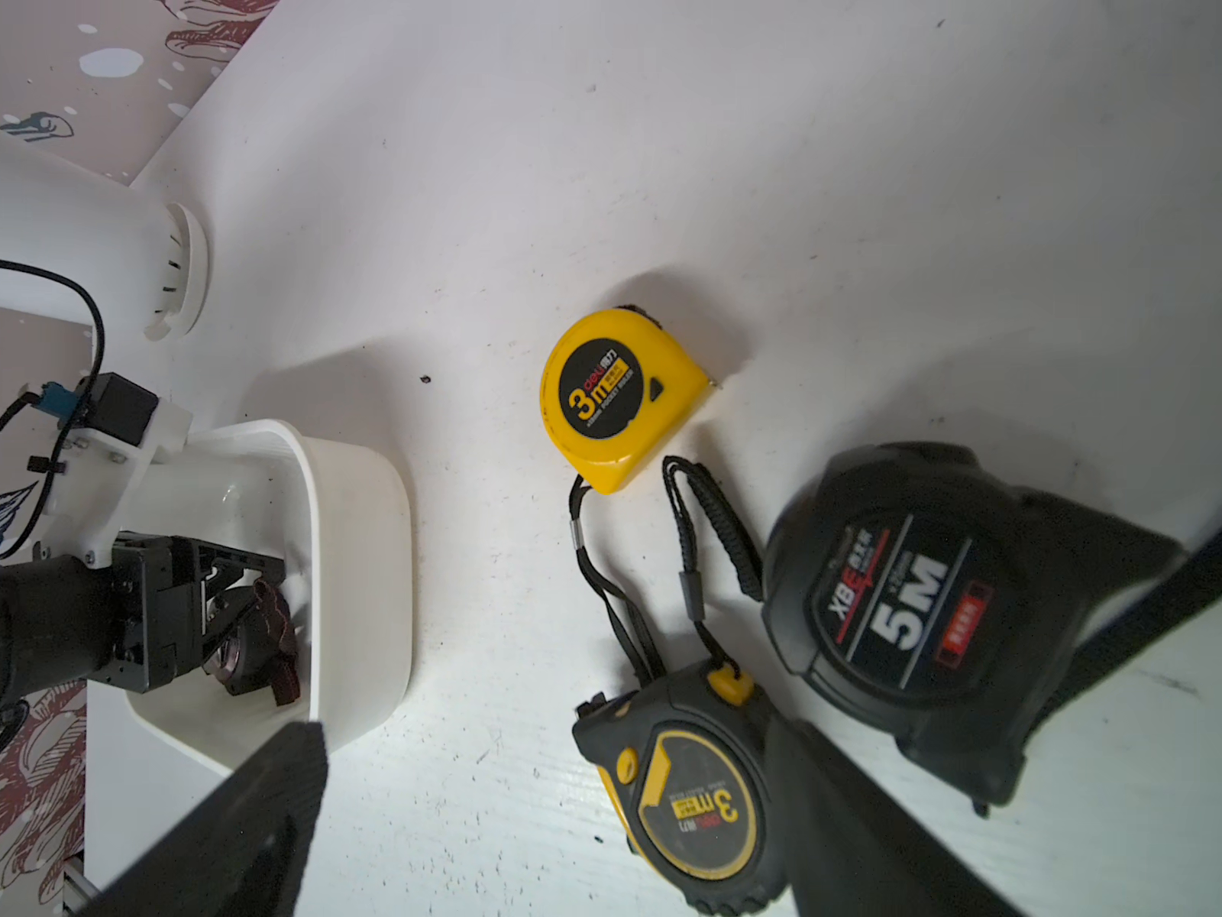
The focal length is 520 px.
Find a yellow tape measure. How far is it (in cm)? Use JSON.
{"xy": [624, 383], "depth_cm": 18.7}
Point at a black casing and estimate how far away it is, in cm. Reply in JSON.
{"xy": [1071, 555], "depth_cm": 11.2}
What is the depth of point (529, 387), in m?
0.243
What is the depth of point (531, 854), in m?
0.230
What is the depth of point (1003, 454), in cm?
14.6
